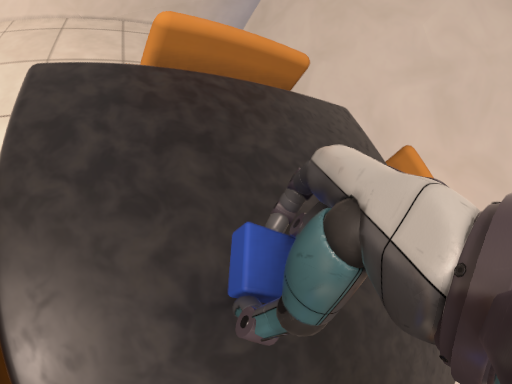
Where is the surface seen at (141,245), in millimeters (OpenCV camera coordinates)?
(-114, 53, 224)

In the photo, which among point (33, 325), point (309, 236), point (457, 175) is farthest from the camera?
point (457, 175)

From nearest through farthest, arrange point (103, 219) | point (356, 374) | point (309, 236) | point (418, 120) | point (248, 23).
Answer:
point (309, 236), point (103, 219), point (356, 374), point (418, 120), point (248, 23)

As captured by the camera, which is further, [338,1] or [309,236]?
[338,1]

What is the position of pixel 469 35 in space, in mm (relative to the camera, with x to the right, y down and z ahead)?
(1090, -799, 738)

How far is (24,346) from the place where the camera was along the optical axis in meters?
0.111

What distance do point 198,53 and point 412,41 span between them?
4.150ft

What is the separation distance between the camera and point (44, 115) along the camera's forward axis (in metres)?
0.229

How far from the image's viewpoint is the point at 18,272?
0.140 meters

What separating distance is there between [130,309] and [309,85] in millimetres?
1773

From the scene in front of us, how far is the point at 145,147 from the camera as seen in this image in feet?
0.952

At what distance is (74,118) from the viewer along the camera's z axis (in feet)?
0.830

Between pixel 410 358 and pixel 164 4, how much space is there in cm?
295.5

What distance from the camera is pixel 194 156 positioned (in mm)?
323

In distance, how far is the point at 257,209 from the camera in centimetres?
32.8

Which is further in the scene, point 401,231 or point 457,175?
point 457,175

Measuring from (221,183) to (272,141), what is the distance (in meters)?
0.156

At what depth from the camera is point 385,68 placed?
117.9 centimetres

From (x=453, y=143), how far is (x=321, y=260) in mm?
1315

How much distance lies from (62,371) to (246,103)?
1.614ft

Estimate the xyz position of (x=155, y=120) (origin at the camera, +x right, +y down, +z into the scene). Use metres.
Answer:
(-0.143, -0.102, 0.323)

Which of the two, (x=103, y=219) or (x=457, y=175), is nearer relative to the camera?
(x=103, y=219)

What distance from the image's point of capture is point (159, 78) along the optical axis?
1.243 ft
